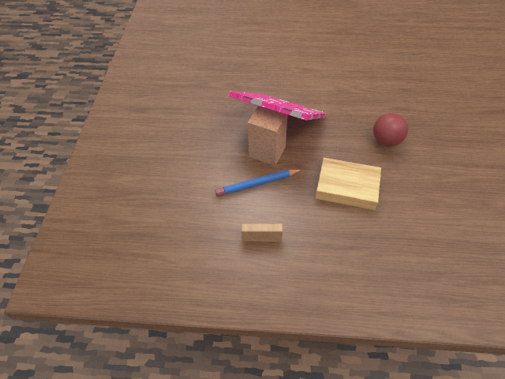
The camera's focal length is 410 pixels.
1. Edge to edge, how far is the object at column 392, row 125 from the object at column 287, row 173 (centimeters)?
14.4
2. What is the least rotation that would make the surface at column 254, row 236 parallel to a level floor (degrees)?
90
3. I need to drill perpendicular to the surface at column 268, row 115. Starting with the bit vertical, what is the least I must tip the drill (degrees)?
0
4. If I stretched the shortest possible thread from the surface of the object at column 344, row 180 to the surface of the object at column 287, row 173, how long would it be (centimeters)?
3.4
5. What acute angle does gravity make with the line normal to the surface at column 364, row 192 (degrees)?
0
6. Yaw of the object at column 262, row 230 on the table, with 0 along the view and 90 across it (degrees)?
88
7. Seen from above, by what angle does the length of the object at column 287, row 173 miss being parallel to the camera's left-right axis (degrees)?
18
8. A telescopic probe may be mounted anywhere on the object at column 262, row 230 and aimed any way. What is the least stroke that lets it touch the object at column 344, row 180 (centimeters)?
8.4
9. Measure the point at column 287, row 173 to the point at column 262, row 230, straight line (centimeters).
12.6
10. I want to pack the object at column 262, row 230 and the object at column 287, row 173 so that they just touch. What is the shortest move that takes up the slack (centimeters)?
7.5
